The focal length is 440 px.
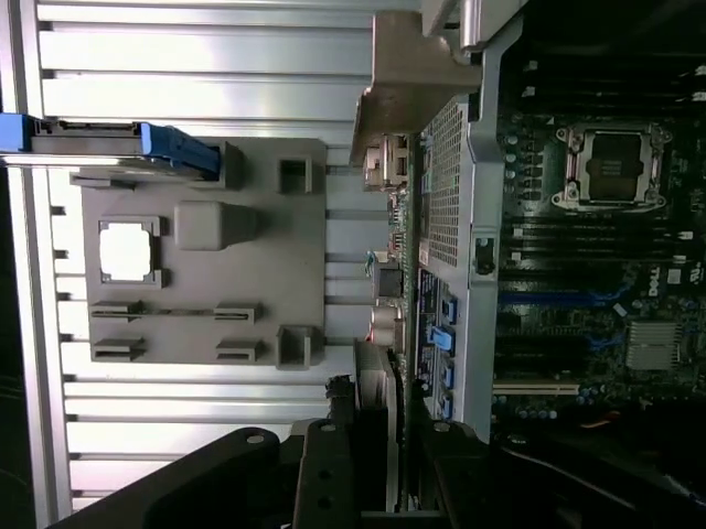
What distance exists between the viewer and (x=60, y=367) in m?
0.414

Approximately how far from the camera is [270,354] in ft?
1.329

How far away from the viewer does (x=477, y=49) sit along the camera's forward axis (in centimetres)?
23.3

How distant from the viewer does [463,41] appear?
0.759 feet

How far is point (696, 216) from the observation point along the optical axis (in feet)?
1.255

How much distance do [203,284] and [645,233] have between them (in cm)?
40.0

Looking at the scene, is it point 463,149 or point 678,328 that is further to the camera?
point 678,328

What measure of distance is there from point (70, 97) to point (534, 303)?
45.5 centimetres

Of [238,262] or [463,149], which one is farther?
[238,262]

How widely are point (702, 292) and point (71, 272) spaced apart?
58.3cm

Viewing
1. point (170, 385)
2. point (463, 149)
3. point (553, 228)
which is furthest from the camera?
point (170, 385)

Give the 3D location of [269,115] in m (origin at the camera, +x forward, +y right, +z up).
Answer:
(0.385, -0.073, 0.138)

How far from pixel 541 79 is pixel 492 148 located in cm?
17.7

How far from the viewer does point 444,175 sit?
0.966 feet

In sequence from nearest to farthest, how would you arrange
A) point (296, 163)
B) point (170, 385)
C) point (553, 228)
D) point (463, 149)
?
1. point (463, 149)
2. point (296, 163)
3. point (553, 228)
4. point (170, 385)

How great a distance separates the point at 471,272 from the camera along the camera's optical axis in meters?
0.235

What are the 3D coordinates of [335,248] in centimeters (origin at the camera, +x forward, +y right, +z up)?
(40.1, -1.5, 2.0)

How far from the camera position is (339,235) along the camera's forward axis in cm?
40.0

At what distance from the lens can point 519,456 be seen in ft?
0.313

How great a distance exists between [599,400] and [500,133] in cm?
26.2

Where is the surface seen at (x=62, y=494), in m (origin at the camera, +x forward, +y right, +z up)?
(0.429, -0.289, -0.225)

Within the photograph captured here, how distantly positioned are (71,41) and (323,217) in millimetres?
270

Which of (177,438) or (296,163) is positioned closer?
(296,163)
